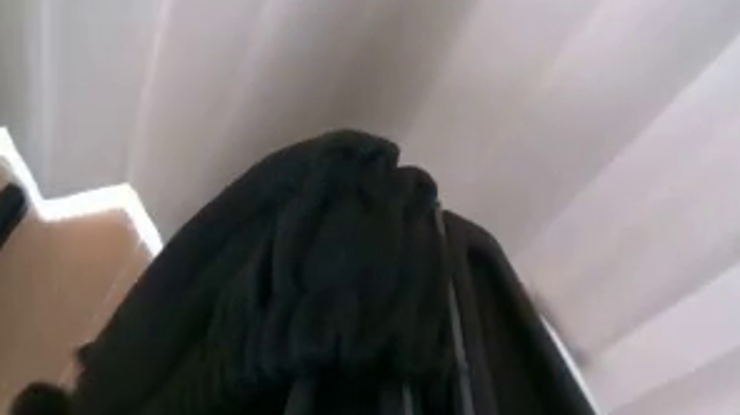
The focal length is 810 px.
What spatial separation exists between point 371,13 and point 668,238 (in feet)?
1.250

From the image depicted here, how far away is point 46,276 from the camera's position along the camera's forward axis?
1.118m

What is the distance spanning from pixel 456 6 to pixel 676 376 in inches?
23.99

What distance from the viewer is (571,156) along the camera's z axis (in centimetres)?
80.3

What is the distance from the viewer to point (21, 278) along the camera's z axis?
43.40 inches

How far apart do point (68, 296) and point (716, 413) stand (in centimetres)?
87.9

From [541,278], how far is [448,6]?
0.396 metres

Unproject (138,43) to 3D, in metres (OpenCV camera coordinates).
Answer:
(-0.263, -0.185, 0.943)

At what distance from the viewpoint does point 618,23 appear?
0.672m

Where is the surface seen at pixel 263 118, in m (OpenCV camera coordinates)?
(-0.115, -0.095, 0.902)

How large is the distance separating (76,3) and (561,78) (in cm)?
49.1

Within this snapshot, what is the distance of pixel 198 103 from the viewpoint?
3.028ft

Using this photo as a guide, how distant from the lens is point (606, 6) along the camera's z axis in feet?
2.175

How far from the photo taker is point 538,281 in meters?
0.980

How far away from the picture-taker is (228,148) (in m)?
0.950

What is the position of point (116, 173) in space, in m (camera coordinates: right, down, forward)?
(-0.360, -0.047, 1.161)

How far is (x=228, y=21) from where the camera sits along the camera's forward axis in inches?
31.76
